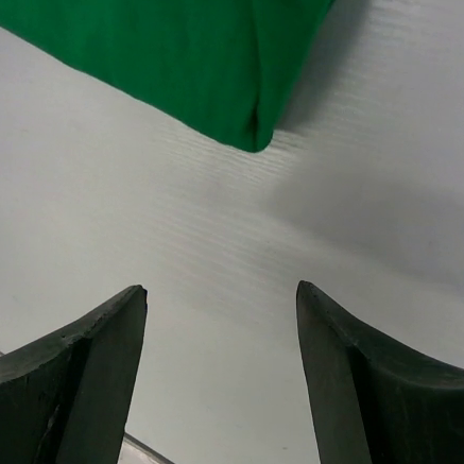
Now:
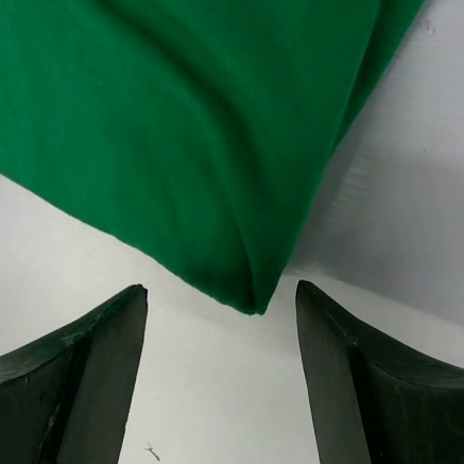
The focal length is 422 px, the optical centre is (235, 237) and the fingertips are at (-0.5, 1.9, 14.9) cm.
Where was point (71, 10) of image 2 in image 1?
out of view
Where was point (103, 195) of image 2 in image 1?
[109, 26]
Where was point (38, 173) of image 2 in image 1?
[40, 11]
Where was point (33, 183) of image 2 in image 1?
[34, 27]
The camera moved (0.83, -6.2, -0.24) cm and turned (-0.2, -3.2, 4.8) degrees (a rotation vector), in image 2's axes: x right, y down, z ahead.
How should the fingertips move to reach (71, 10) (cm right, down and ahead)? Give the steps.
In image 1: out of view, so can't triangulate
Estimated depth ≈ 13.4 cm
Right of the camera = (x − centre x) × depth ÷ focal length = (71 − 235) × 13.4 ÷ 422 = -5.2 cm
Down from the camera = (y − centre y) × depth ÷ focal length = (10 − 237) × 13.4 ÷ 422 = -7.2 cm
Offset = (right, down, depth) − fingertips = (-5.2, -7.2, 13.4) − (-0.5, 1.9, 14.9) = (-4.7, -9.1, -1.5) cm
Between the fingers? no
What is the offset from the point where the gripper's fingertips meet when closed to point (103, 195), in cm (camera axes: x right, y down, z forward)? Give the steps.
In image 1: (109, 26)
Lens distortion: small
Without the rotation = (109, 26) rotated by (0.2, 3.2, -4.8) degrees = (117, 38)
Parallax in y = 38 − 195 = -157 px
Pixels from centre = 38 − 237 = -199 px
Depth = (focal length × move down − pixels from centre × move ahead) ÷ parallax = (422 × (-6.2) − (-199) × (-0.24)) ÷ (-157) = (-2616.4 − 47.76) ÷ (-157) = -2664.16 ÷ (-157) = 17.0 cm
Right of the camera = (x − centre x) × depth ÷ focal length = (103 − 235) × 17.0 ÷ 422 = -5.3 cm
Down from the camera = (y − centre y) × depth ÷ focal length = (195 − 237) × 17.0 ÷ 422 = -1.7 cm
Offset = (right, down, depth) − fingertips = (-5.3, -1.7, 17.0) − (-0.5, 1.9, 14.9) = (-4.8, -3.6, 2.1) cm
Between the fingers? no
